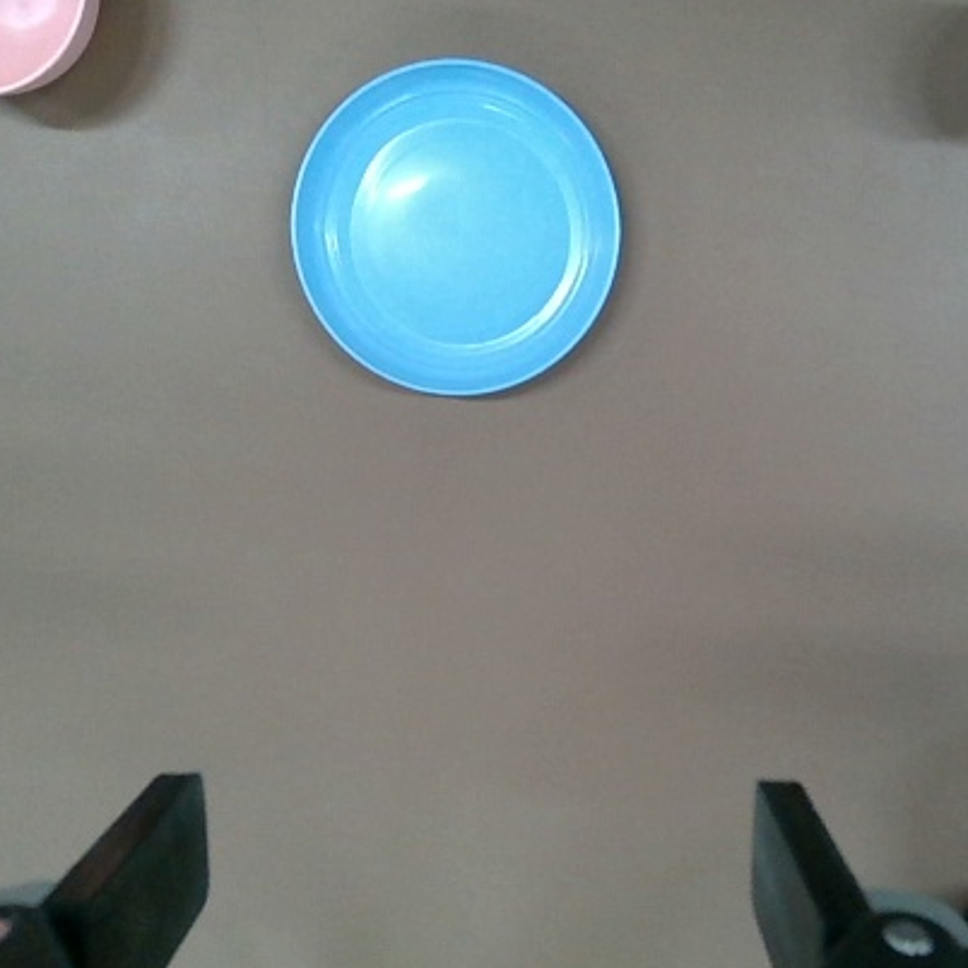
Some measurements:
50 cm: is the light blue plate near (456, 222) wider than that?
no
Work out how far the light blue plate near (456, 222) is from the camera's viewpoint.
22.7 in
